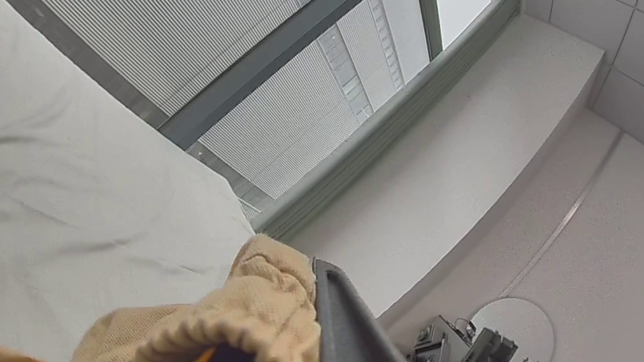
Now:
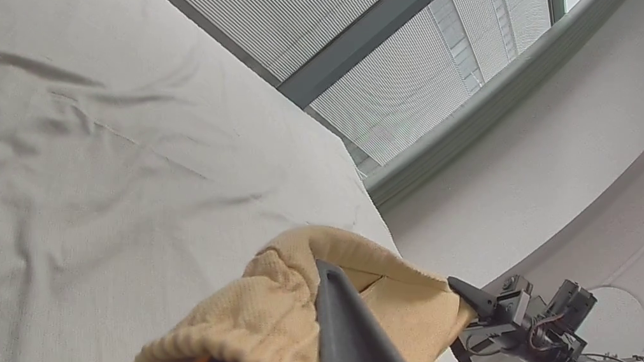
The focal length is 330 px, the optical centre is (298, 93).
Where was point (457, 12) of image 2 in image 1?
[347, 50]
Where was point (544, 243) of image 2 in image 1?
[440, 265]
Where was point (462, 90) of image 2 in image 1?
[351, 123]
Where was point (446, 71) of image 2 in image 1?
[333, 106]
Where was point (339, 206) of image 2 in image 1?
[221, 248]
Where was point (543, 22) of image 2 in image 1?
[422, 58]
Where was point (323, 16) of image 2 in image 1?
[209, 52]
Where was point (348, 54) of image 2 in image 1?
[234, 91]
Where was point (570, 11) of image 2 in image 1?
[447, 47]
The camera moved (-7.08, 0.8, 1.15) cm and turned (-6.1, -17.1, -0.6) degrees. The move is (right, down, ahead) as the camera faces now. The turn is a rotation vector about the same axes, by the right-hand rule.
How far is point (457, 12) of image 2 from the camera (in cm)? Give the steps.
Match in image 1: (347, 50)
Lens distortion: too large to triangulate
Estimated depth ≈ 153.0 cm
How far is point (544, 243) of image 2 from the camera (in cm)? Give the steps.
Match in image 1: (440, 265)
Lens distortion: too large to triangulate
Estimated depth ≈ 149.6 cm
